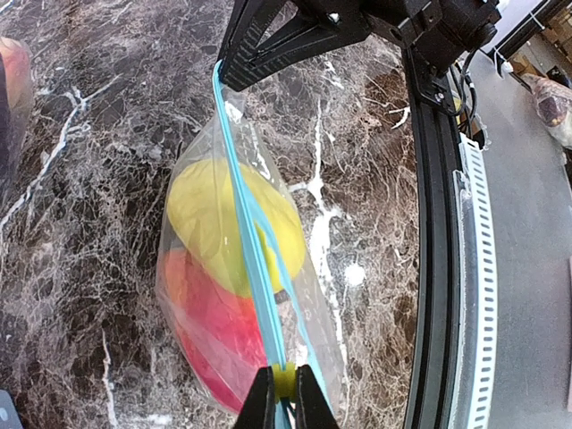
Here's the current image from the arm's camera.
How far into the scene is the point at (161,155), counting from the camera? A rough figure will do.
I'd say 0.22 m.
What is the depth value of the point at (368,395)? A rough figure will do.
It's 0.21 m away.
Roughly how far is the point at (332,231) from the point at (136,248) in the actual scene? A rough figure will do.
The distance is about 0.15 m.
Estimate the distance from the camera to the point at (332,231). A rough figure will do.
That's 0.24 m.
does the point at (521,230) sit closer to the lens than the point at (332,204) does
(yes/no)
No.
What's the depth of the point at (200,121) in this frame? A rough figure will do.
The point at (200,121) sits about 0.24 m away.
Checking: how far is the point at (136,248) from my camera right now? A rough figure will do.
That's 0.20 m.
